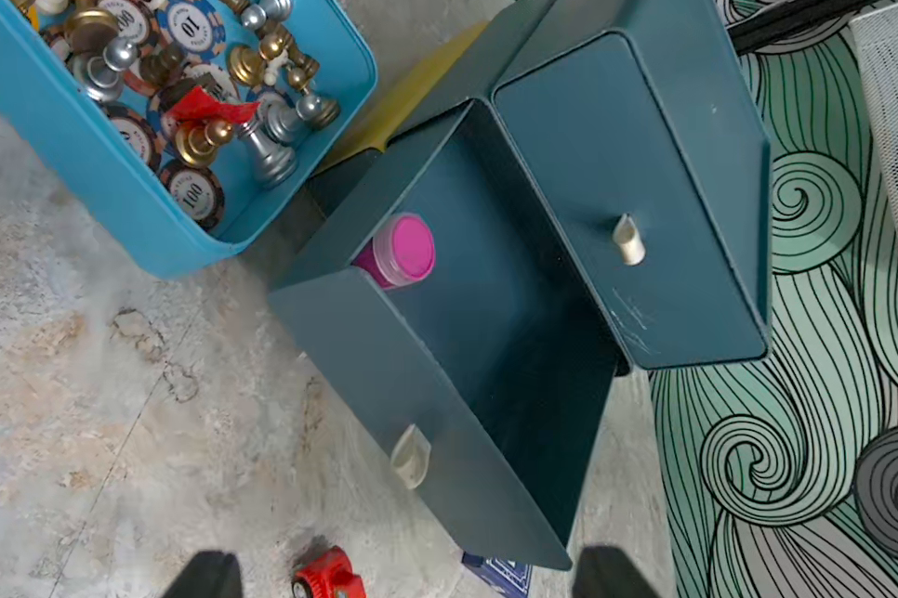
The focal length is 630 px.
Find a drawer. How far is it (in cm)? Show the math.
Pixel: (583, 115)
Endpoints: (580, 45), (744, 358)
Apparent size = √((744 - 580)² + (358 - 45)²) = 353 px
Real size ≈ 18.3 cm
Depth = focal length × real size / apparent size = 630 × 18.3 / 353 = 32.7 cm
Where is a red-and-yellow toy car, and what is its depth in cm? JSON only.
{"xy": [329, 588], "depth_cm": 33.4}
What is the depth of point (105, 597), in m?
0.275
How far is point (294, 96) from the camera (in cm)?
42.1
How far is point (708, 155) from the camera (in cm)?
33.9
